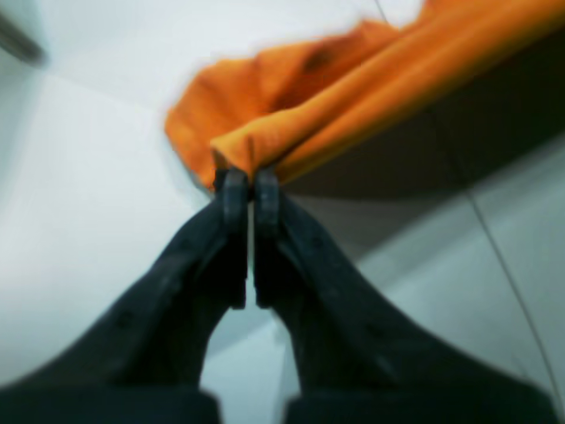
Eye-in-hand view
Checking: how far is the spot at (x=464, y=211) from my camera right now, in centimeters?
27.5
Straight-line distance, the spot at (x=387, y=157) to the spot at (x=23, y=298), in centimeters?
35.8
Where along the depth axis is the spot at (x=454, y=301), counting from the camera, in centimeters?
26.5
